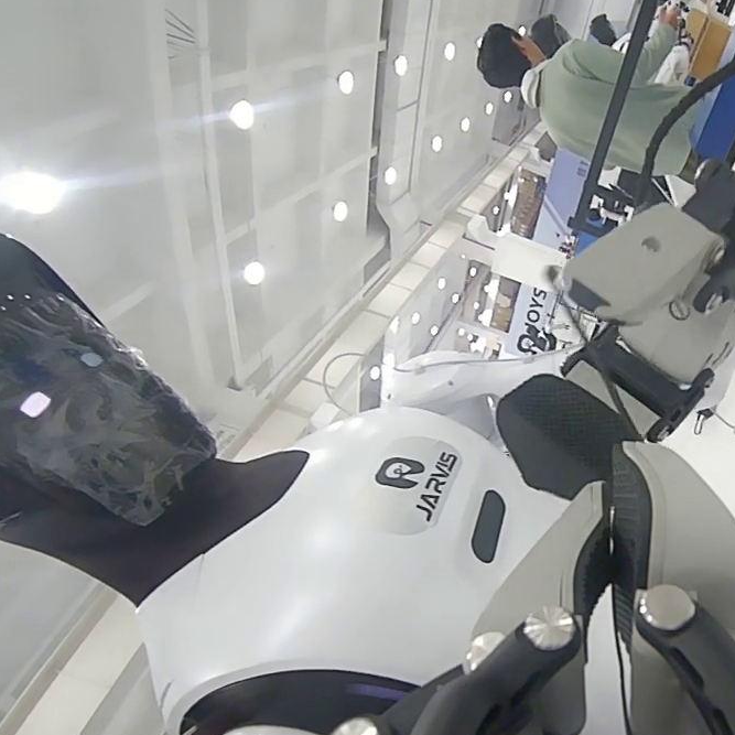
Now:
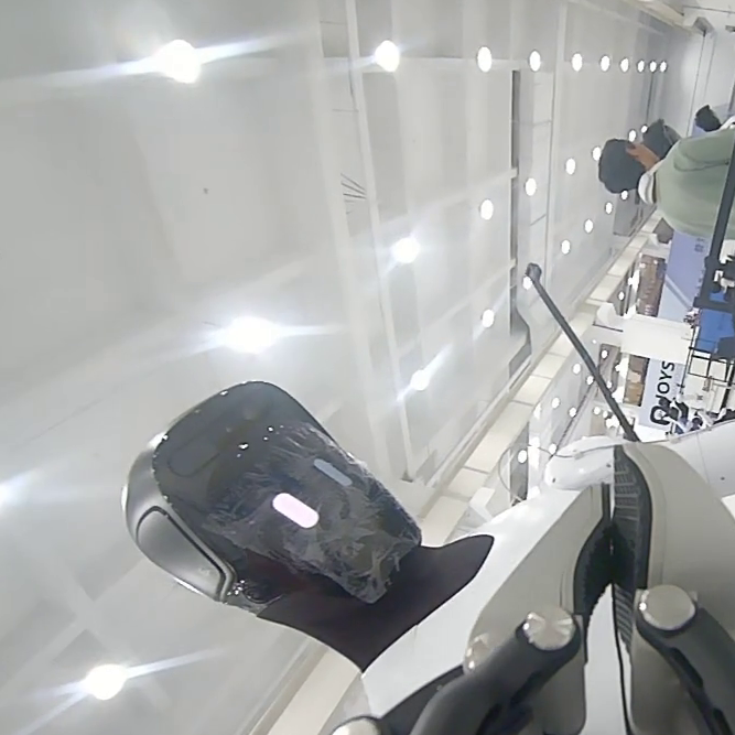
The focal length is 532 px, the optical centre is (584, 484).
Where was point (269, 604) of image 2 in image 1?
[5, 522]
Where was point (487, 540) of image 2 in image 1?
[301, 457]
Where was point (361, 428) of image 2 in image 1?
[177, 321]
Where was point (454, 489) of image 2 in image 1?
[292, 403]
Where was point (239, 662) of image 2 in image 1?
[25, 590]
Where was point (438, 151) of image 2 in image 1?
[293, 0]
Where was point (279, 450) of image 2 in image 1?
[14, 324]
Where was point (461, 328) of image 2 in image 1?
[306, 219]
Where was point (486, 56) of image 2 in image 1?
out of view
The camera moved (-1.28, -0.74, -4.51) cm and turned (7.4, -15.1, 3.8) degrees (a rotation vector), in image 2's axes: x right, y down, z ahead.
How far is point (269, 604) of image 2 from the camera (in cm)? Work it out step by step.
Match in image 1: (5, 522)
Lens distortion: too large to triangulate
Estimated depth ≈ 44.9 cm
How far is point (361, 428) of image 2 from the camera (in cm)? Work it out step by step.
Match in image 1: (177, 321)
Lens distortion: too large to triangulate
Estimated depth ≈ 462.3 cm
